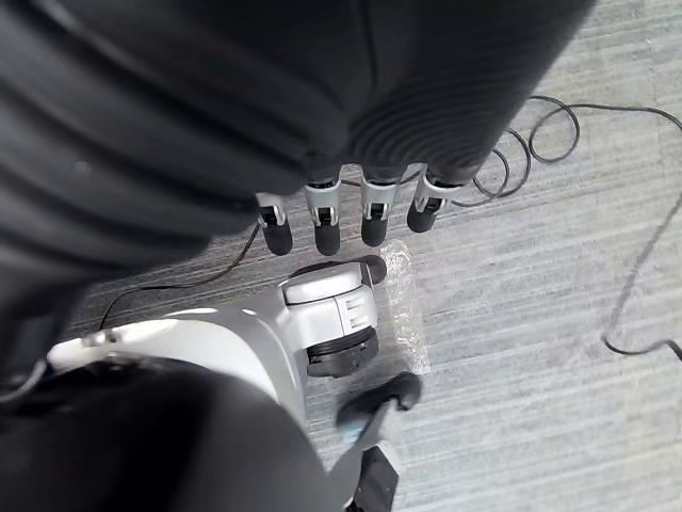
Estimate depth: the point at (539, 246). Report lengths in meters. 0.647 meters
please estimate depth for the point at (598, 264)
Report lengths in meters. 0.652 meters
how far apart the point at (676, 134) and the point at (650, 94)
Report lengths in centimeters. 9.6 centimeters
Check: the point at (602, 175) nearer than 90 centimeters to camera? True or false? true
